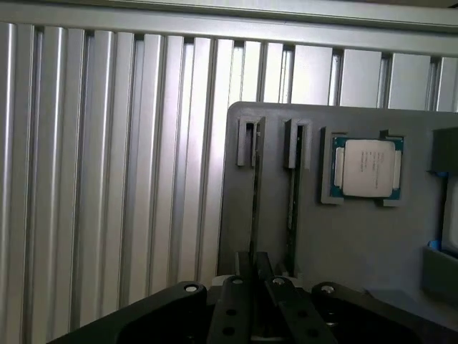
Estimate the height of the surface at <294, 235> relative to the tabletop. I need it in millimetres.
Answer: Its height is 18 millimetres.
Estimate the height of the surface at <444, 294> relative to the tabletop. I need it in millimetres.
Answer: Its height is 29 millimetres.
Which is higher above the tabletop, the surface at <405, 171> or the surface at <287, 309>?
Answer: It's the surface at <287, 309>.
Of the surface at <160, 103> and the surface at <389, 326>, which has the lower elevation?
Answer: The surface at <160, 103> is lower.
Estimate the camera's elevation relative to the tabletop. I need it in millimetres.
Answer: It's 227 millimetres up.
